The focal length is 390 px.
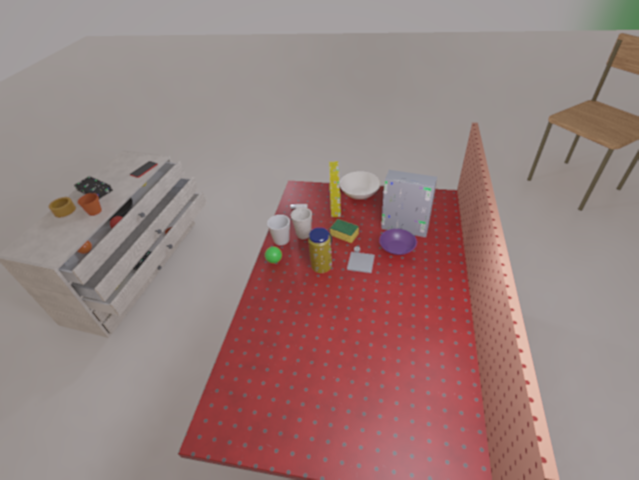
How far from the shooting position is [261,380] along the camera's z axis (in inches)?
41.27

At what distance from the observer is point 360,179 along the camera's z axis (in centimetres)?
164.8

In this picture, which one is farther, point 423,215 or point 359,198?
point 359,198

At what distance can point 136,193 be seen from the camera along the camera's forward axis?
2.112 meters

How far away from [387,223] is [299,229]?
1.074 ft

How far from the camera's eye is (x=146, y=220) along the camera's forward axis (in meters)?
2.098

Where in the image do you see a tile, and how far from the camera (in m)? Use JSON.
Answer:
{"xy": [360, 262], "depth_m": 1.331}

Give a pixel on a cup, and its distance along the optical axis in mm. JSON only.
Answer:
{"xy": [280, 234], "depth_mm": 1377}

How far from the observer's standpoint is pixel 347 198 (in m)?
1.598

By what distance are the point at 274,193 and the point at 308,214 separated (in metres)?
1.361

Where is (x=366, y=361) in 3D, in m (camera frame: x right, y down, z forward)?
(0.131, 0.335, 1.069)

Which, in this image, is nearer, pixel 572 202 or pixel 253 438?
pixel 253 438

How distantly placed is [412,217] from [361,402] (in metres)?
0.659

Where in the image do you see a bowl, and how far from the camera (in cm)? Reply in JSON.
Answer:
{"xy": [359, 184], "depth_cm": 164.8}

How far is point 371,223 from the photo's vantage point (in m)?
1.478

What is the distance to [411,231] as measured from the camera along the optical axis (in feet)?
4.626

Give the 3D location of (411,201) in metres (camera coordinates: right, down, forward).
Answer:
(0.315, -0.131, 1.321)

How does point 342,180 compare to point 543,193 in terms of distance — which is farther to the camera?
point 543,193

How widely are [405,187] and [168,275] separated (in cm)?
153.6

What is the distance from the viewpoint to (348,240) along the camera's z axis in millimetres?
1406
